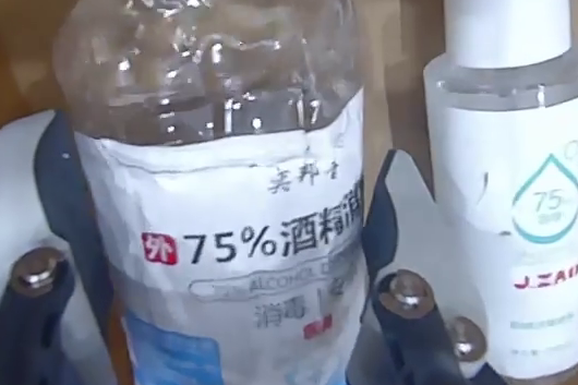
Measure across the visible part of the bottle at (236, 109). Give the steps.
Real size: about 5.6 cm
Edges: (79, 149), (361, 78)
Size in pixels = sqrt((361 - 79)^2 + (149 - 78)^2) = 291 px
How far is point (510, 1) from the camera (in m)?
0.108
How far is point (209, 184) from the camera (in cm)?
9.1
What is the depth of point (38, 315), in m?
0.084
